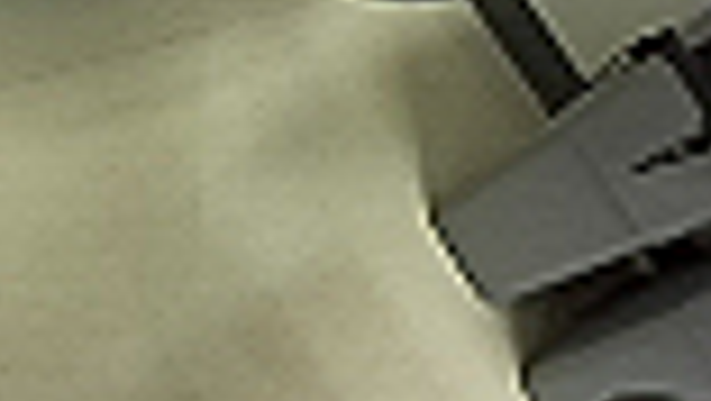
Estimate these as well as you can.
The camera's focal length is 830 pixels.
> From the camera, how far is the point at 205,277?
114.7 centimetres
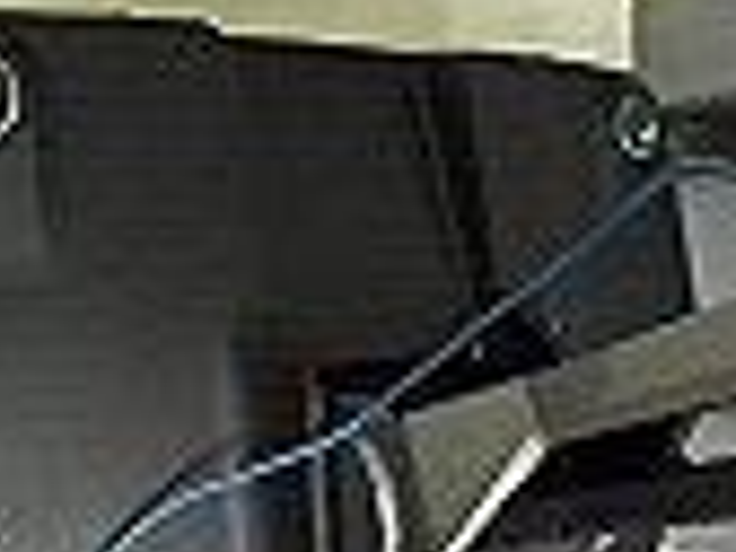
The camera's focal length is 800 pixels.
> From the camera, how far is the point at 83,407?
41.7 centimetres
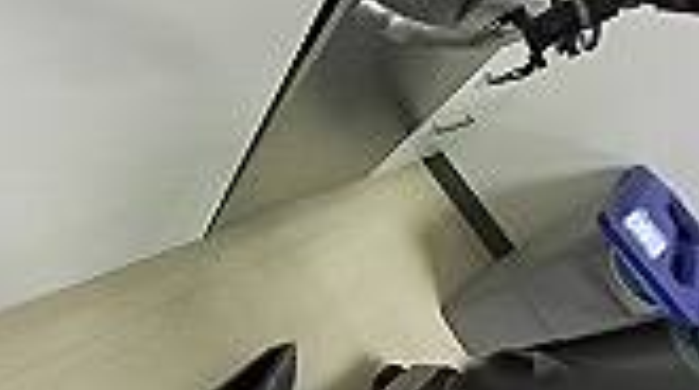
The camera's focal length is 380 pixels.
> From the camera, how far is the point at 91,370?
80.1 centimetres
